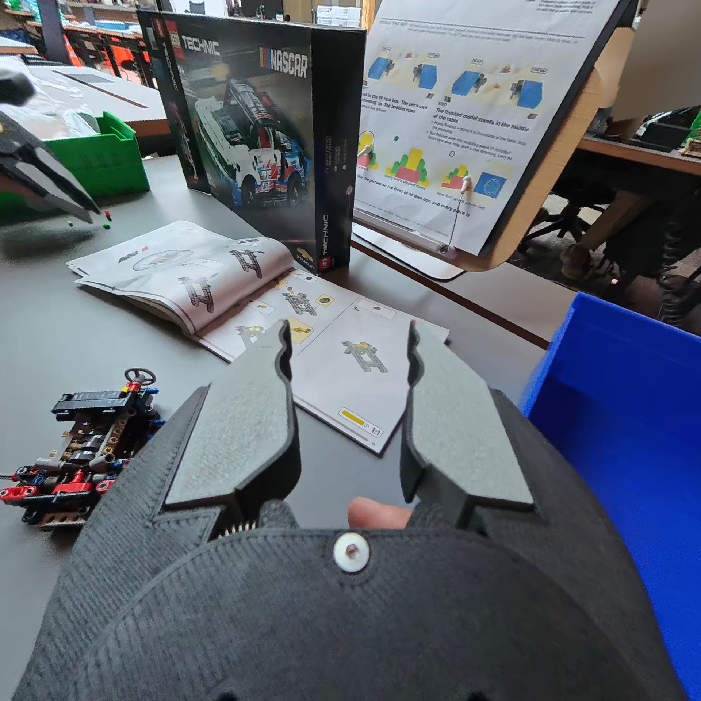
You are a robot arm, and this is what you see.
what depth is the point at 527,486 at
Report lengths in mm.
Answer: about 64 mm
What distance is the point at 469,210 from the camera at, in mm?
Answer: about 383 mm
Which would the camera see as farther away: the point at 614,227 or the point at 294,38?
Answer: the point at 614,227
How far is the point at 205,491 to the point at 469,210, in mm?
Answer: about 427 mm
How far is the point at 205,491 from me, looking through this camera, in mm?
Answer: about 63 mm
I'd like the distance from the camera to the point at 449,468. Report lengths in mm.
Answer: about 68 mm
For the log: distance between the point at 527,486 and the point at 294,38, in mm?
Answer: about 410 mm
